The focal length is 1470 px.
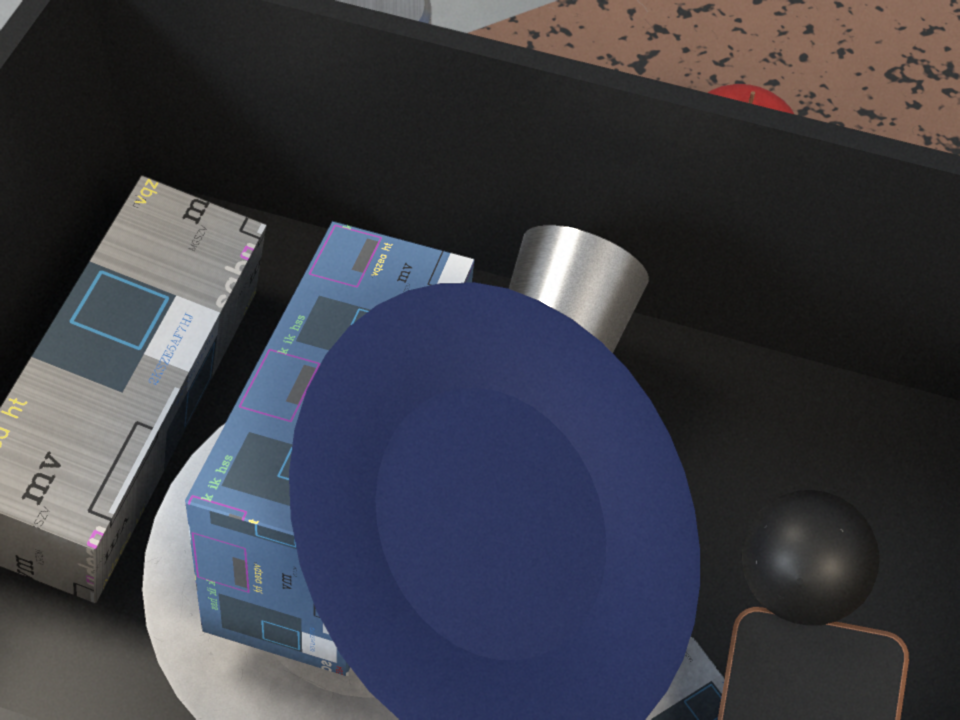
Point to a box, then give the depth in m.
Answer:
[119,383], 0.722 m

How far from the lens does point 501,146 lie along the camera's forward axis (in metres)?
0.77

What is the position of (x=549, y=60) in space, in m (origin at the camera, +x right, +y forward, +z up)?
(0.034, 0.724, 0.147)

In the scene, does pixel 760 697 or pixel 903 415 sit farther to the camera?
pixel 903 415

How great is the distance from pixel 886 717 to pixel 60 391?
0.41 meters

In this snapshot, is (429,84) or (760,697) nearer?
(760,697)

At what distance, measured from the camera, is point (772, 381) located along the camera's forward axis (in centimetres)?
82.3

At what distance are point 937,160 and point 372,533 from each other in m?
0.34

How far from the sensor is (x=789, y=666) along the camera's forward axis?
2.047 ft

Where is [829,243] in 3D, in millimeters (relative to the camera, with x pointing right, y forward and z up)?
(179, 754, 60)

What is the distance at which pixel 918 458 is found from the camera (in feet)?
2.62

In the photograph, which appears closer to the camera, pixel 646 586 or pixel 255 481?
pixel 255 481

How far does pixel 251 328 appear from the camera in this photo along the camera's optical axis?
830 millimetres

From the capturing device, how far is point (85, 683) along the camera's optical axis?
0.71m

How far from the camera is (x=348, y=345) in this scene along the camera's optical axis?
22.07 inches

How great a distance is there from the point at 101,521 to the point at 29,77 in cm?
22.8

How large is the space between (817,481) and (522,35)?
14.69 inches

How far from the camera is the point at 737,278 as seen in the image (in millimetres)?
797
